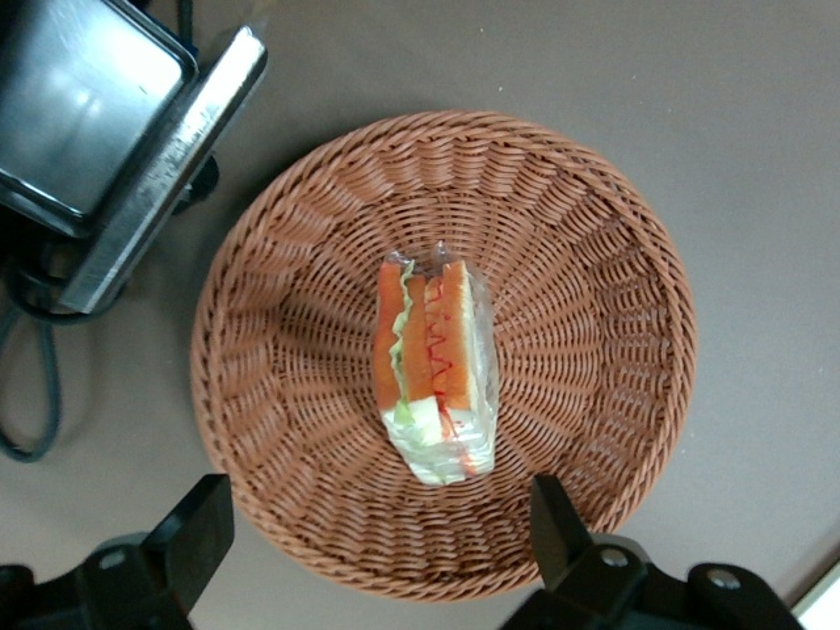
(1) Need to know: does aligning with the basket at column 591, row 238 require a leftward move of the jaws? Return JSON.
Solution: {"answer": false}
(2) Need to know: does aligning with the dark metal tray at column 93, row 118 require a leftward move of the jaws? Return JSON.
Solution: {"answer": true}
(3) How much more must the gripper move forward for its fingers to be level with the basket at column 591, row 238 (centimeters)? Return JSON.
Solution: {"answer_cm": 16.3}
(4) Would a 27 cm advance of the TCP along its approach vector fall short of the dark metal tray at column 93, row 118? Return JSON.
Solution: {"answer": false}
